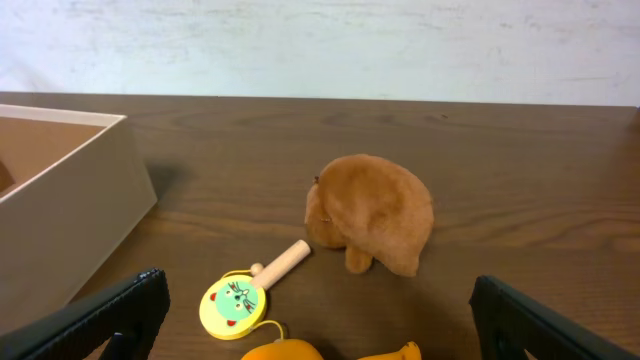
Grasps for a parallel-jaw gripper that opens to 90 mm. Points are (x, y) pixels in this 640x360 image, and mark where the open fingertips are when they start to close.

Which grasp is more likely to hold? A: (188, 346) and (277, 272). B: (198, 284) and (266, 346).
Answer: B

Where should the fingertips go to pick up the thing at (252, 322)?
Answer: [[228, 350], [264, 263]]

